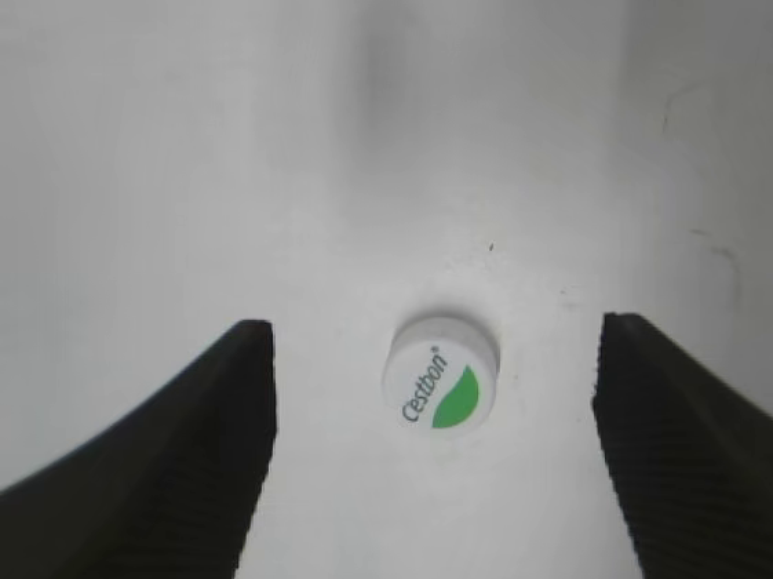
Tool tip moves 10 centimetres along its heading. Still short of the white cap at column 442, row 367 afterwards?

no

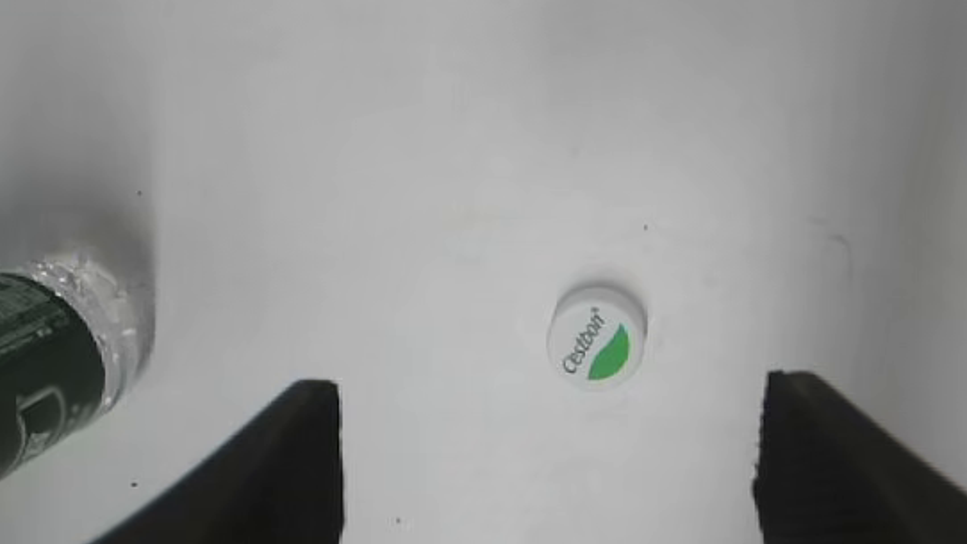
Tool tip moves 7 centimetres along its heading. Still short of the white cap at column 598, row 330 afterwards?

yes

